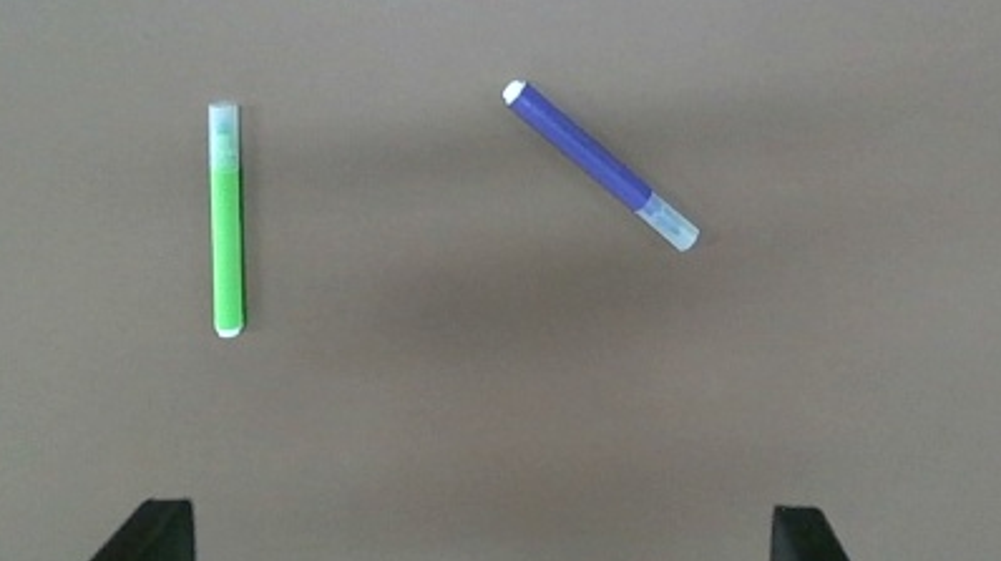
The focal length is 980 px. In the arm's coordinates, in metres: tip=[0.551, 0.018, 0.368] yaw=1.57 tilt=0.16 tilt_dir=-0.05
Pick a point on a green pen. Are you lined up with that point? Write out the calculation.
Green pen: at (225, 111)
Going straight down, the gripper lands at: (533, 105)
Error right in the picture ≈ -0.166 m
Error up in the picture ≈ 0.000 m
Picture right, in the arm's axes = (cos(yaw), sin(yaw)) = (cos(1.57), sin(1.57)) = (0.001, 1.000)
Picture up, in the arm's axes = (-sin(yaw), cos(yaw)) = (-1.000, 0.001)
Move = error right × picture right + error up × picture up = -0.166 × (0.001, 1.000) + 0.000 × (-1.000, 0.001) = (0.000, -0.166) m
Target = tip + move = (0.551, 0.018) + (0.000, -0.166) = (0.551, -0.148) m
Distance to move = √(0.000² + (-0.166)²) = 0.166 m
Lined up (within 0.02 m)? 0.166 ≥ 0.02, so no
